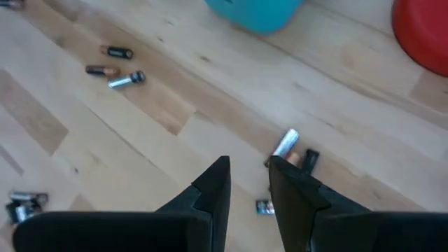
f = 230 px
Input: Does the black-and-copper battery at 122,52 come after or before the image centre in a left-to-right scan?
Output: Before
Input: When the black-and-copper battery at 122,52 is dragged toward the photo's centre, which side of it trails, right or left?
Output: Left
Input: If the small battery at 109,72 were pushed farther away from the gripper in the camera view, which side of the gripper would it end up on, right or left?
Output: Left
